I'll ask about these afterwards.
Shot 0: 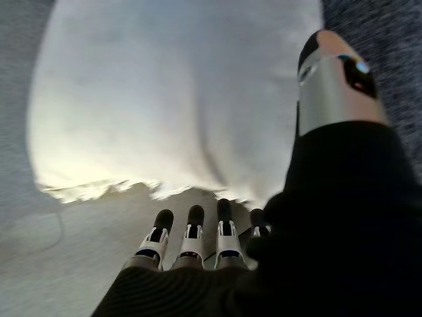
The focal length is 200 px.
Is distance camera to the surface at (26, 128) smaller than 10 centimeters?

no

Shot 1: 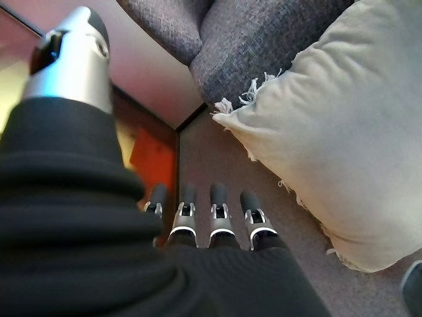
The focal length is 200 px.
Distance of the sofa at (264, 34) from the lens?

35.2 centimeters

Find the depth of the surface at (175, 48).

52.5 centimeters

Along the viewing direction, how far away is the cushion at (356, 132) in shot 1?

27.7 centimeters

